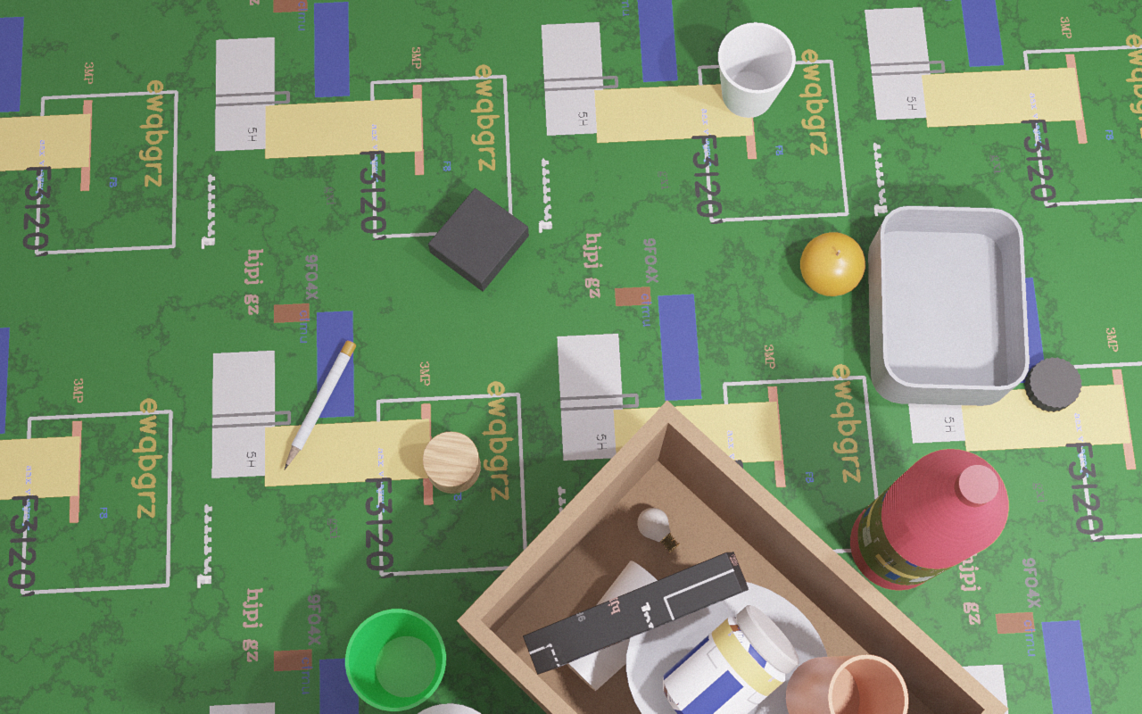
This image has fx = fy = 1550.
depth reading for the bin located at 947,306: 5.1 feet
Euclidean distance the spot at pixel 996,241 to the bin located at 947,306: 0.3 feet
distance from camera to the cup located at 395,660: 4.8 feet
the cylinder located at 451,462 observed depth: 4.8 feet
